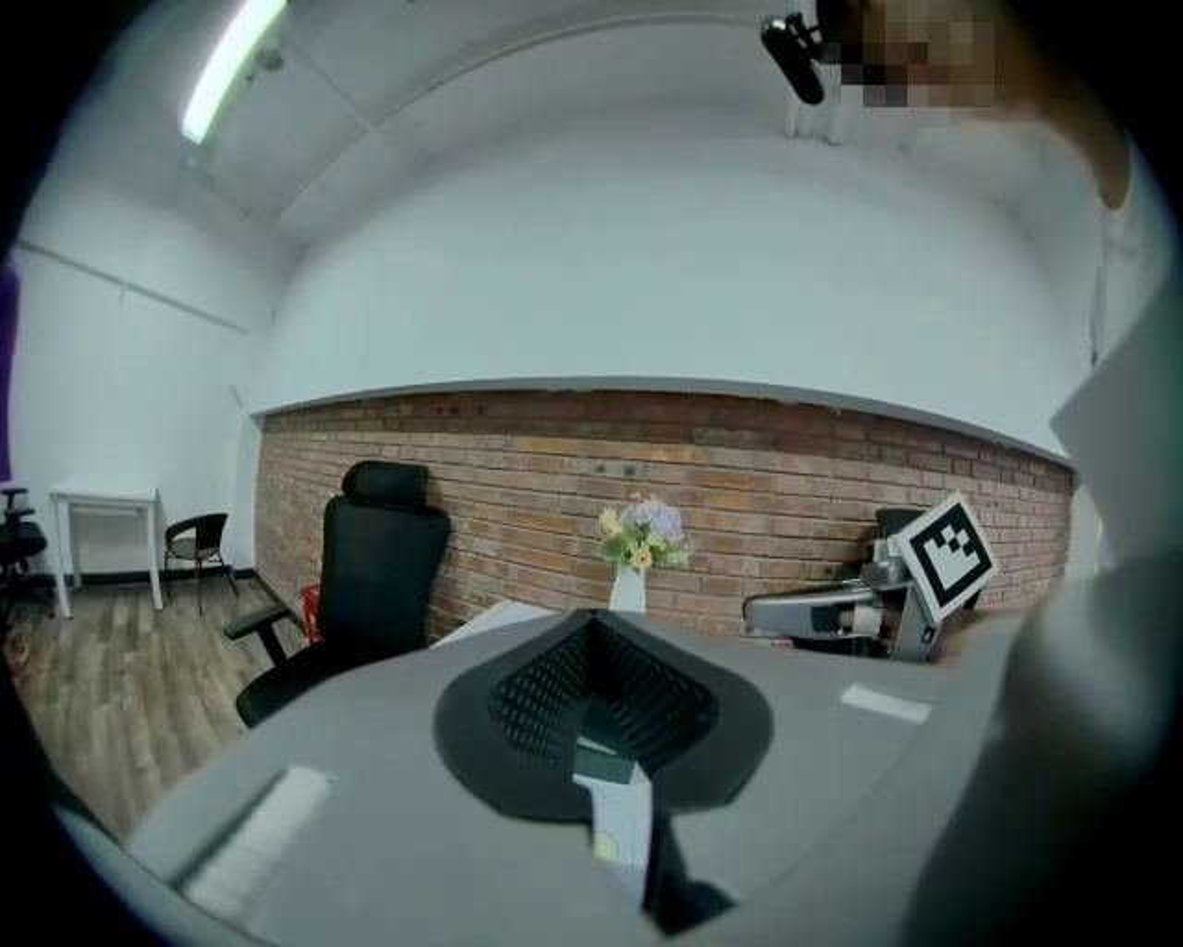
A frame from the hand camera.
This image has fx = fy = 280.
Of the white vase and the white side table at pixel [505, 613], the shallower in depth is the white vase.
